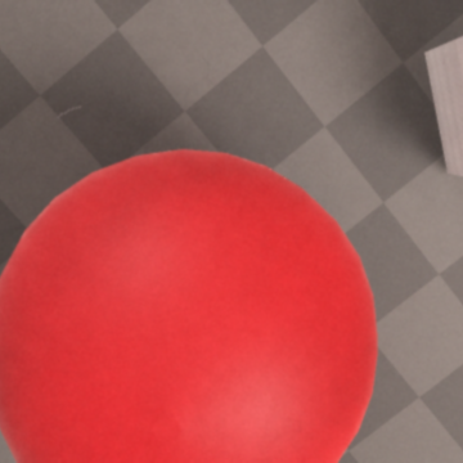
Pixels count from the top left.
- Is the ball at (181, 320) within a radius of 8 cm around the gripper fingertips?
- yes
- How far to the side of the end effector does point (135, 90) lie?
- 2.6 cm left or so.
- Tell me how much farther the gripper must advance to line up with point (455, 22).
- 6.9 cm in the pointing direction.
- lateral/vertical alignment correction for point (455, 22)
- Adjust 5.4 cm right and 5.7 cm up.
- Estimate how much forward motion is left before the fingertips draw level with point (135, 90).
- About 6.0 cm along the axis.
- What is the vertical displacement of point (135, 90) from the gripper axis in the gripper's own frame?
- Offset is 4.2 cm up.
